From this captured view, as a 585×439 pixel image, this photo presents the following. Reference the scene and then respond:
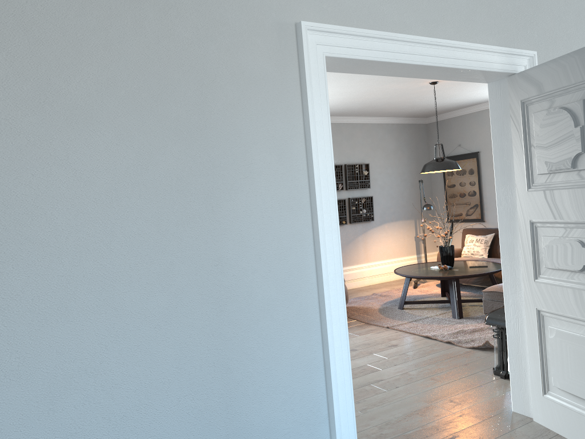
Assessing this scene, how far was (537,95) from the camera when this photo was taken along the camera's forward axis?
2790 millimetres

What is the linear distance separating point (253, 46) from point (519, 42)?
177 cm

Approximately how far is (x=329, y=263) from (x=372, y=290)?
576cm

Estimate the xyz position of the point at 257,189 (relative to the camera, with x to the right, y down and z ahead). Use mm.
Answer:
(-142, -110, 2088)

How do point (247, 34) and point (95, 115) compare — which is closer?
point (95, 115)

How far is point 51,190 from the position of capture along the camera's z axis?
169 cm

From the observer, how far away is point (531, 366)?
119 inches

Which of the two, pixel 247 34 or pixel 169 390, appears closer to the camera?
pixel 169 390

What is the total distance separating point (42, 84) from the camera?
169 cm

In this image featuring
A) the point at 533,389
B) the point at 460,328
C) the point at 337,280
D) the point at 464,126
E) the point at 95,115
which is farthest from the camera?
the point at 464,126

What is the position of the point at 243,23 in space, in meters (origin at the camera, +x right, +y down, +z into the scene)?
(-0.20, -0.79, 2.07)

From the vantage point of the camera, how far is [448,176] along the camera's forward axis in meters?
8.68

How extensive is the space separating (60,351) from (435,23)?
2.31 metres

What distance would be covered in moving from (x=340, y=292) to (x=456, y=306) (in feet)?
12.3

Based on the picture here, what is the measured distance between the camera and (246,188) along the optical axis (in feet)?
6.76

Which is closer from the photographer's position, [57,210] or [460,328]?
[57,210]

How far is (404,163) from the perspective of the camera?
345 inches

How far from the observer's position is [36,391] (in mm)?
1659

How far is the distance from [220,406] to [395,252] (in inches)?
273

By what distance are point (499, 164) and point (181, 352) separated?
2253 millimetres

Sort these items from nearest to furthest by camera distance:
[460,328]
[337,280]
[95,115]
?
[95,115], [337,280], [460,328]

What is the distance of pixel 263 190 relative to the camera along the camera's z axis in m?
2.10

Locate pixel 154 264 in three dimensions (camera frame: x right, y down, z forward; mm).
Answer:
(-508, 177, 1864)
